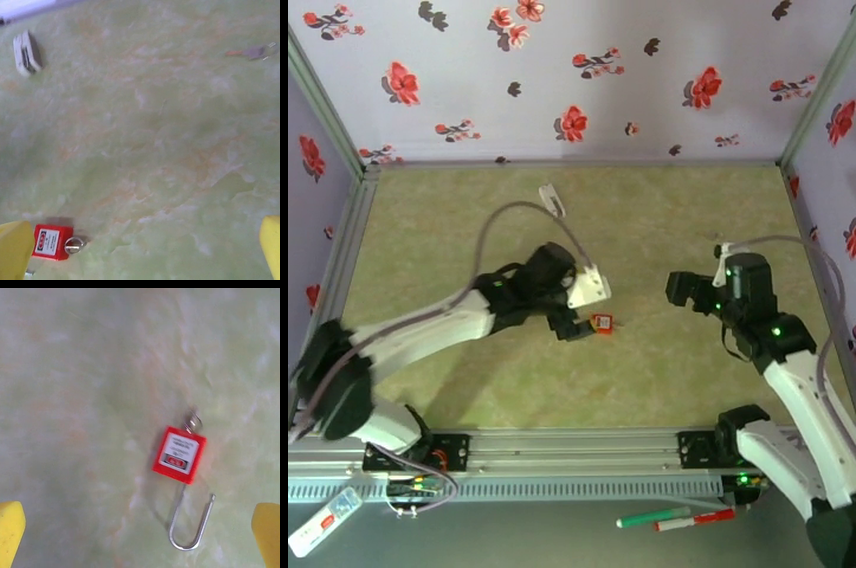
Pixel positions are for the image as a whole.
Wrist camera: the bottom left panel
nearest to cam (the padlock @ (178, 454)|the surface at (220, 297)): The padlock @ (178, 454)
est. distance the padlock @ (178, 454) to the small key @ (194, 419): 4.6 cm
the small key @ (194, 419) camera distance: 23.4 cm
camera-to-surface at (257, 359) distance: 22.9 cm
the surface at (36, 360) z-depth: 31.2 cm
